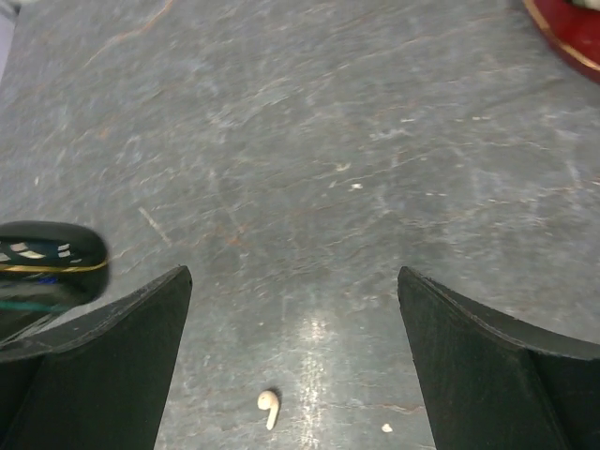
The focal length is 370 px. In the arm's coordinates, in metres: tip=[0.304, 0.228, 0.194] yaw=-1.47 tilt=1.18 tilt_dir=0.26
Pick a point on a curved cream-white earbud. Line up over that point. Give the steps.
Curved cream-white earbud: pixel (267, 398)
Going straight down, the gripper lands at: (372, 304)
Gap right in the image ≈ -0.092 m
Gap up in the image ≈ -0.077 m
Image right, in the arm's axes = (cos(yaw), sin(yaw)) = (cos(-1.47), sin(-1.47)) = (0.101, -0.995)
Image up, in the arm's axes = (-sin(yaw), cos(yaw)) = (0.995, 0.101)
Move = gap right * image right + gap up * image up = -0.092 * (0.101, -0.995) + (-0.077) * (0.995, 0.101) = (-0.086, 0.084) m
New position = tip + move = (0.304, 0.228) + (-0.086, 0.084) = (0.218, 0.312) m
Length of the move = sqrt((-0.086)^2 + 0.084^2) = 0.120 m
Lined up to begin with (within 0.02 m)? 0.120 >= 0.02, so no
